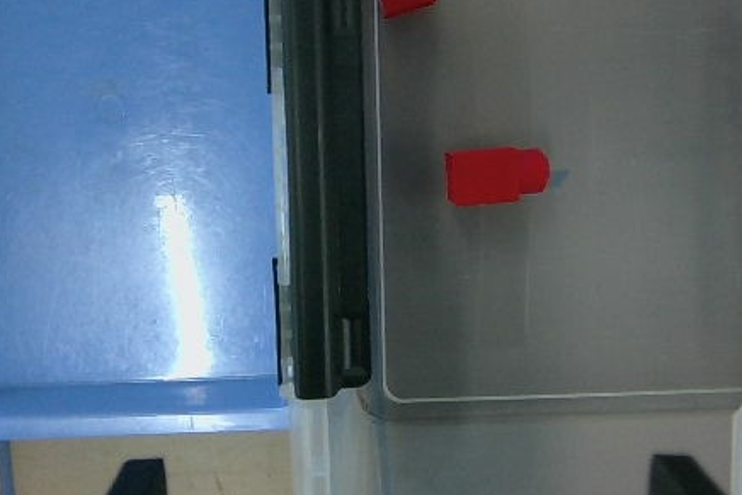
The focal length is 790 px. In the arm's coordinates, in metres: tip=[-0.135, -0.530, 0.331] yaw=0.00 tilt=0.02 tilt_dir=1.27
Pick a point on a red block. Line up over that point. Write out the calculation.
Red block: at (496, 174)
Where the gripper would land: (379, 288)
Error right in the picture: about 0.072 m
Error up in the picture: about 0.038 m
Picture right, in the arm's axes = (cos(yaw), sin(yaw)) = (cos(0.00), sin(0.00)) = (1.000, 0.000)
Picture up, in the arm's axes = (-sin(yaw), cos(yaw)) = (0.000, 1.000)
Move = error right * picture right + error up * picture up = 0.072 * (1.000, 0.000) + 0.038 * (0.000, 1.000) = (0.072, 0.038) m
New position = tip + move = (-0.135, -0.530) + (0.072, 0.038) = (-0.063, -0.492) m
Distance to move = sqrt(0.072^2 + 0.038^2) = 0.081 m
Lined up before the move (within 0.02 m)? 0.081 >= 0.02, so no
